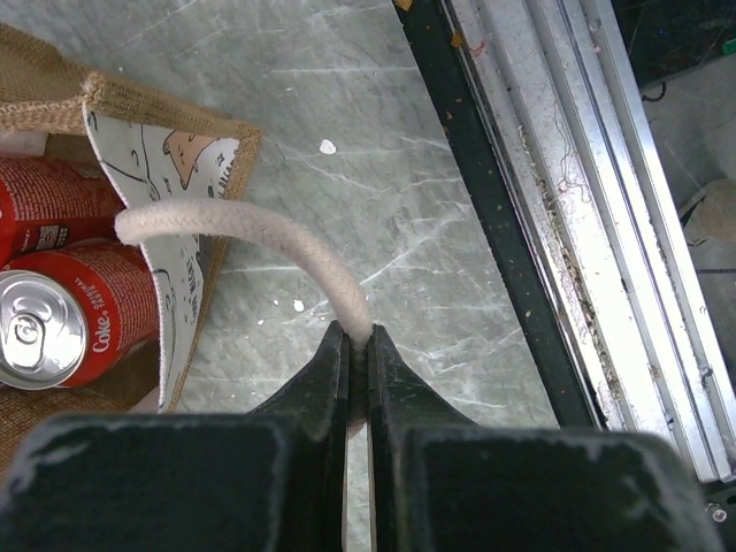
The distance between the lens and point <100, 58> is 28.4 cm.
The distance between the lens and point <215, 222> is 12.3 cm.
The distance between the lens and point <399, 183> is 29.3 cm.
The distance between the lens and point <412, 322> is 30.7 cm.
